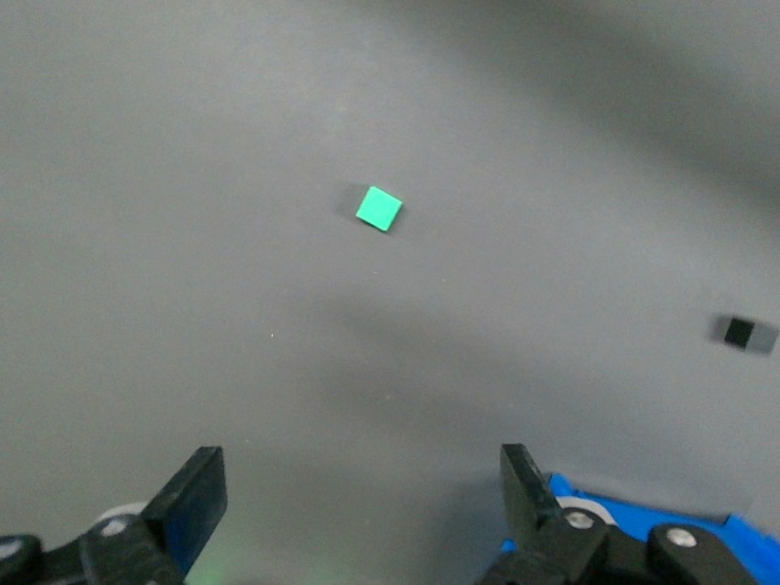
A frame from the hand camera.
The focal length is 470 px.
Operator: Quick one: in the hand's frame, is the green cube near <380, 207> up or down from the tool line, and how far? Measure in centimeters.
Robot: up: 12.9 cm
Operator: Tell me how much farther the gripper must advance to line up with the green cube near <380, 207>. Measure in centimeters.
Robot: 36.2 cm
